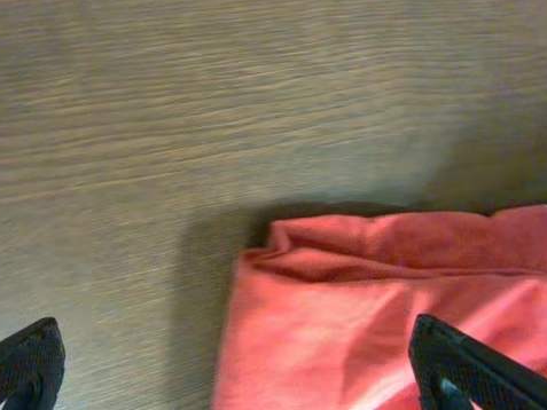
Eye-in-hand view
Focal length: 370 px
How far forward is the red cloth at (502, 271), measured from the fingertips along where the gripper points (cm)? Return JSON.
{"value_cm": 10.3}
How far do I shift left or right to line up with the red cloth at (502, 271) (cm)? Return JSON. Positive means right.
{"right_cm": 15.2}
